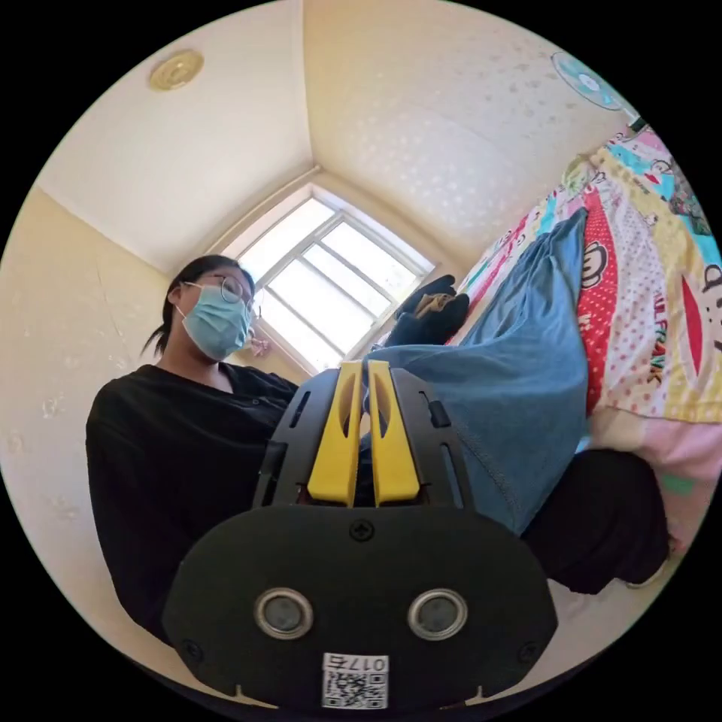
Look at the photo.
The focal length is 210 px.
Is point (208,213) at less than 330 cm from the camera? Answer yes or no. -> yes
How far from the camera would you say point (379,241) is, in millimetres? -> approximately 2110 mm
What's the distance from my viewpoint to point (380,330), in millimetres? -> approximately 1947 mm
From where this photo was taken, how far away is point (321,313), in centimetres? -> approximately 201.5 cm
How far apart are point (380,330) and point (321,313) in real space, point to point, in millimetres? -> approximately 601 mm
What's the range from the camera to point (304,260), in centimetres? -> approximately 205.8 cm
